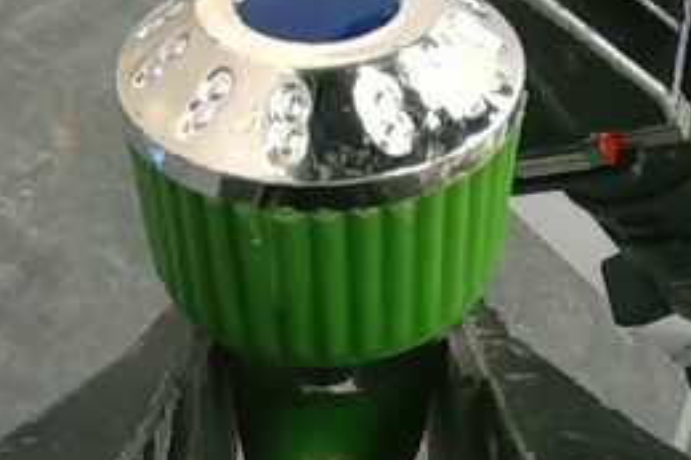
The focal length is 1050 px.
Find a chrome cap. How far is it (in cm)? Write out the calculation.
Pixel: (314, 67)
Endpoints: (118, 73), (524, 73)
Apparent span = 524 - 118 = 406 px
True span ≈ 3.9 cm
Depth = focal length · true span / apparent span = 1050 · 3.9 / 406 = 10.1 cm
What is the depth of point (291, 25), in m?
0.097
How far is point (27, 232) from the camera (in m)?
0.475
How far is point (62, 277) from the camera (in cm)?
46.9
